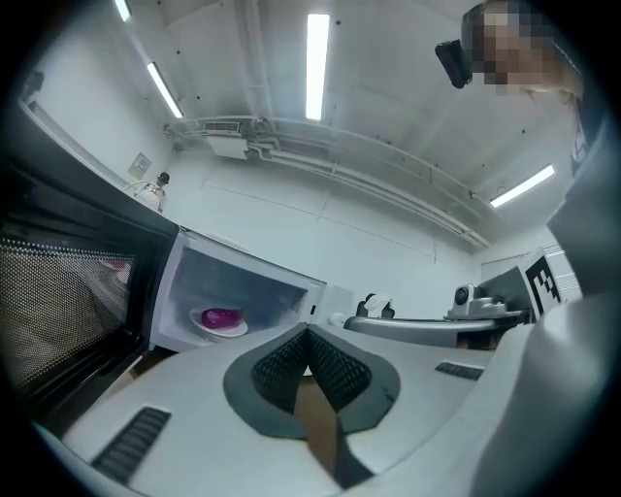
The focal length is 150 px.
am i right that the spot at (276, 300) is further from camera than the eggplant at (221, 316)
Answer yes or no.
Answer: yes
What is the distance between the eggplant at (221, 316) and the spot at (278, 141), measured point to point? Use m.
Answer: They're about 2.89 meters apart.
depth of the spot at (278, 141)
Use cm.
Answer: Close to 225 centimeters.
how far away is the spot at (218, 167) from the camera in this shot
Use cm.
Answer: Close to 274 centimeters.
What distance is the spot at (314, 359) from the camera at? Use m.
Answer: I'd estimate 0.09 meters.
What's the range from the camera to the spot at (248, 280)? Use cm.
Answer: Estimated at 50 centimeters.
